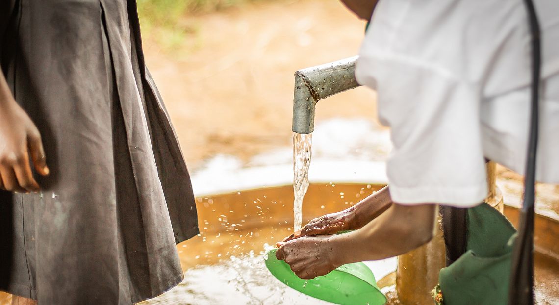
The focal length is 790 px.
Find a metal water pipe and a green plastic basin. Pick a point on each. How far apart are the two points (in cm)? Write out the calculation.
Metal water pipe: pixel (319, 89), depth ≈ 172.8 cm
Green plastic basin: pixel (331, 283), depth ≈ 172.9 cm
Offset in the image plane ≈ 42.5 cm
Depth offset = 172.9 − 172.8 = 0.1 cm
Total distance = √(offset in the image plane² + depth offset²) = √(42.5² + 0.1²) = 42.5 cm
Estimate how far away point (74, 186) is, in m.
1.639
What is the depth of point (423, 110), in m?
1.223
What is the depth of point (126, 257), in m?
1.783
